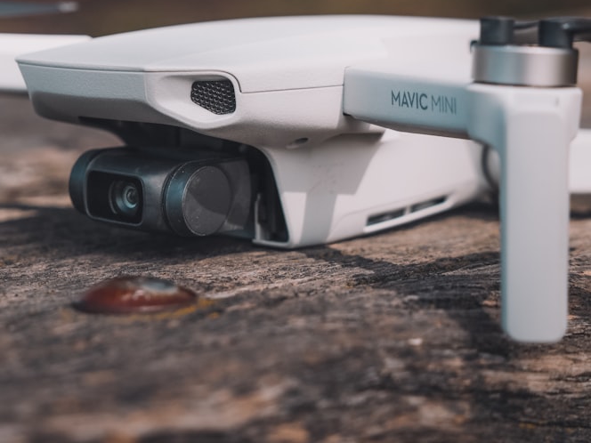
Taking depth into account, the drone camera at pixel (165,189) and the drone body at pixel (271,116) are 26 mm apart.
From the viewpoint of this photo, point (234,183) is 347 mm away.
The camera is separated from the drone camera at pixel (165,189) by 337 mm.
The z-distance from the camera to the drone body at pixel (271,116) is 333 mm.
For the drone landing leg at pixel (522,173) versus point (307,228), closer to the camera is the drone landing leg at pixel (522,173).
Point (402,78) is at a depth of 325 mm.
